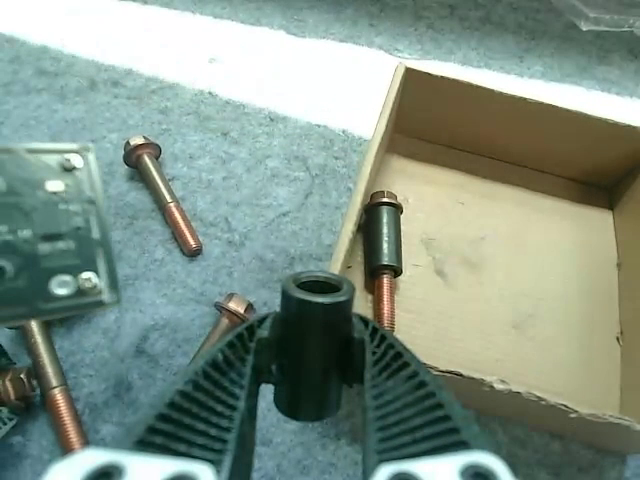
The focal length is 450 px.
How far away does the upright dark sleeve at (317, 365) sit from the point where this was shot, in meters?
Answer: 0.114 meters.
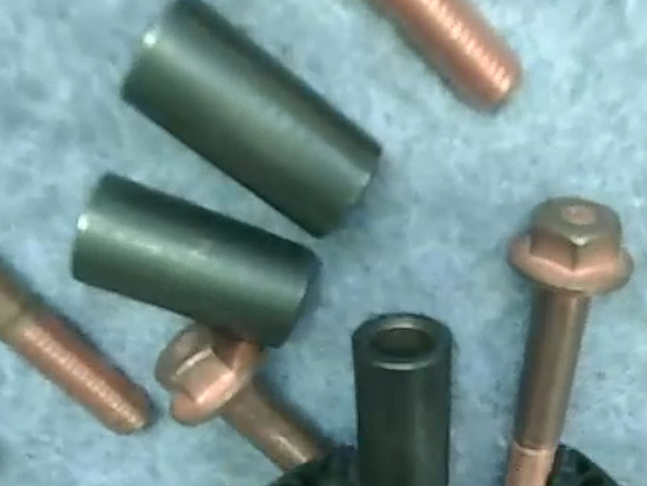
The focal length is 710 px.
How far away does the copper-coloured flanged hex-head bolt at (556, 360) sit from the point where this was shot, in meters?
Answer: 0.126 meters.
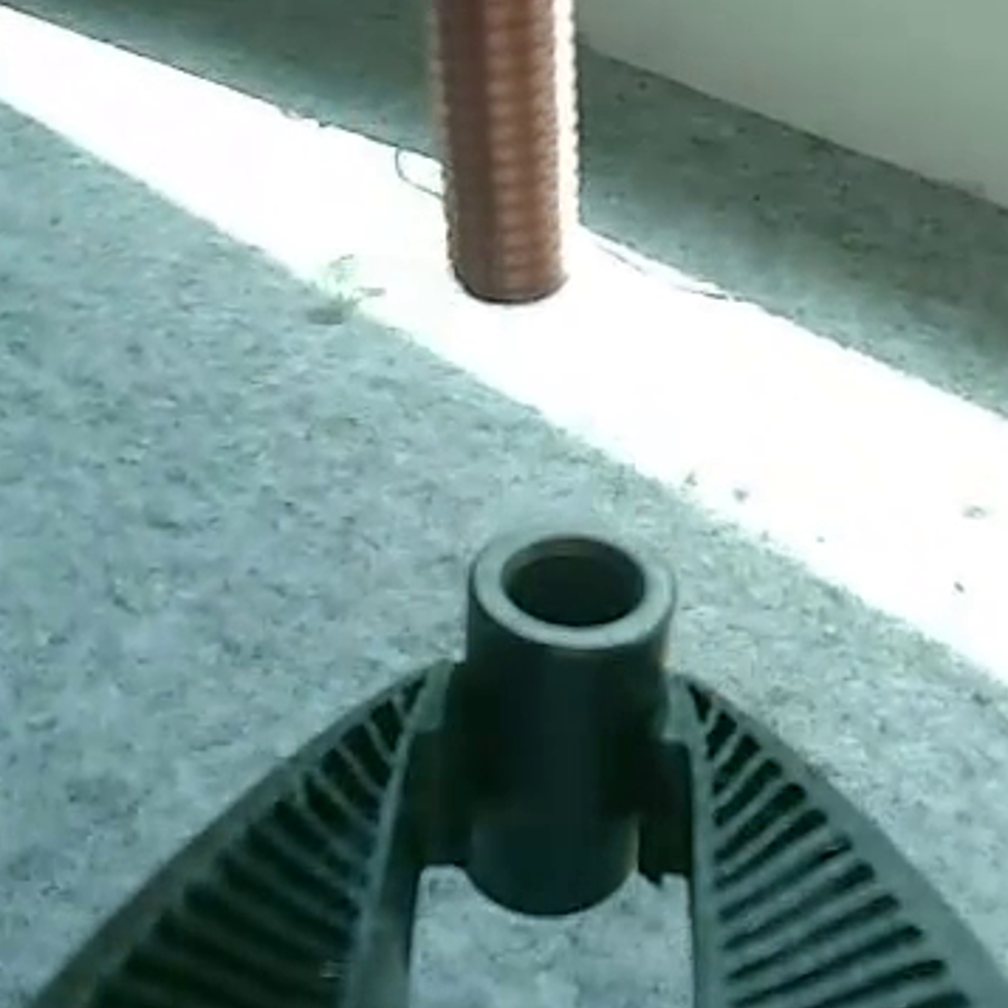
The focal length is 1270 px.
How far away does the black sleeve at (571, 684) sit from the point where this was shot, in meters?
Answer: 0.105 meters.
